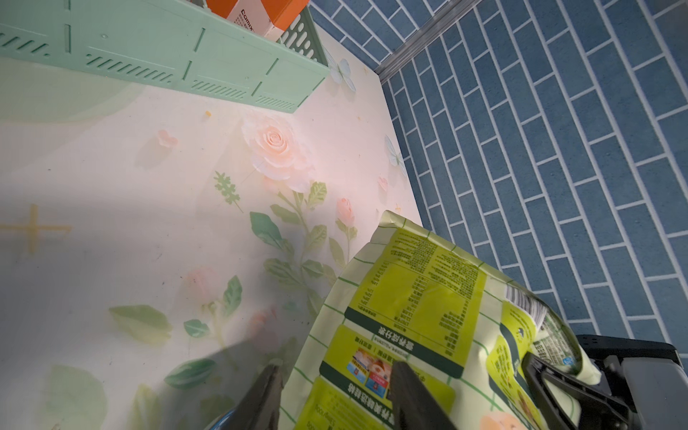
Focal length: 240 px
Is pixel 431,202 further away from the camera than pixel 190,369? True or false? True
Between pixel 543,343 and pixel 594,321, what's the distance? 46 cm
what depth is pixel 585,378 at 19 cm
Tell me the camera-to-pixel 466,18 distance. 59 cm
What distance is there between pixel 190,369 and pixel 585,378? 32 cm
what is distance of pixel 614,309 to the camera 47 cm
